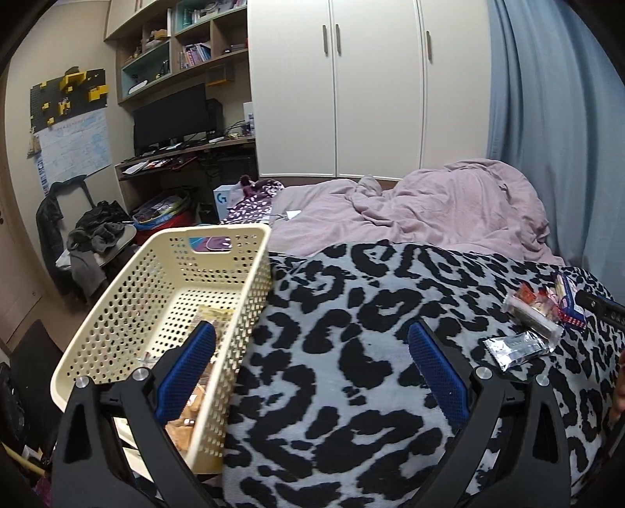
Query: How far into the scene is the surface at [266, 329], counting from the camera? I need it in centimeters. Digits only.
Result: 22.8
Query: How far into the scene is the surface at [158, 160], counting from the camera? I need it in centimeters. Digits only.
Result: 137.2
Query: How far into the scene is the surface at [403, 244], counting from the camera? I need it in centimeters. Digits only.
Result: 33.9
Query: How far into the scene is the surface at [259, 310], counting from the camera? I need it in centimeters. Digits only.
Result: 24.8
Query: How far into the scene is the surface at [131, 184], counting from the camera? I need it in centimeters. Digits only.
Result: 173.0
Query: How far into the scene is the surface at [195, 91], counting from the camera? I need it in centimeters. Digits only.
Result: 122.8
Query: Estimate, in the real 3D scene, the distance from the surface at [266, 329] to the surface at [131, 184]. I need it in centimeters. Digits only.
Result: 234.3
